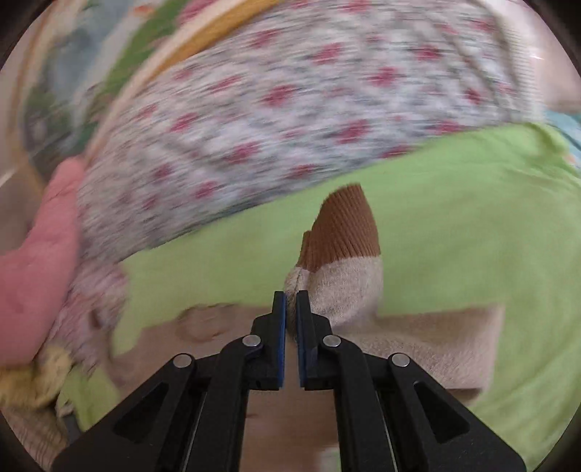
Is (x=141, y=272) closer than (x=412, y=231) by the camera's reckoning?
No

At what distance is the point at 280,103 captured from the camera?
297mm

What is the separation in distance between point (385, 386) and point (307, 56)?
1.227 ft

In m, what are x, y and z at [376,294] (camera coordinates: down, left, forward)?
(0.037, -0.063, 0.149)

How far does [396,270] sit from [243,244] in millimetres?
279

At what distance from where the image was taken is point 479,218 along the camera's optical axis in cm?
22.8

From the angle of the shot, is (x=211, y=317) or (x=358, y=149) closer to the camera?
(x=358, y=149)

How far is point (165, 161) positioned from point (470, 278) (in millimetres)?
516

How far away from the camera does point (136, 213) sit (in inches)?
18.59

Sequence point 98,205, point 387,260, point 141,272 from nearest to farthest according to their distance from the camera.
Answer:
point 387,260 < point 98,205 < point 141,272

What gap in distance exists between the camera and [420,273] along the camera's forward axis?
0.235 m

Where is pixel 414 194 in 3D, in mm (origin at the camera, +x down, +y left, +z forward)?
(-75, -198, 308)

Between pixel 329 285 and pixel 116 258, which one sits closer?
pixel 329 285

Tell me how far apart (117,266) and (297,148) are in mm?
740

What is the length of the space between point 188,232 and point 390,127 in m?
0.480

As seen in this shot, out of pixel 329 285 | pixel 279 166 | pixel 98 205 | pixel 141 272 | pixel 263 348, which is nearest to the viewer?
pixel 263 348

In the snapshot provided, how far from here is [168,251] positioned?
1.794 ft

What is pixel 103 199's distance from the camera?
0.460m

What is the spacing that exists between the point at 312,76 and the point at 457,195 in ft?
0.930

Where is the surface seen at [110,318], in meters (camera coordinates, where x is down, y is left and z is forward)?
(0.260, 0.609, 0.557)

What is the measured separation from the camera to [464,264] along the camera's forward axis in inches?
8.18

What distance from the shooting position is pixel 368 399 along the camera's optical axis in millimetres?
49

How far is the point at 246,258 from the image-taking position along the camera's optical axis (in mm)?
414
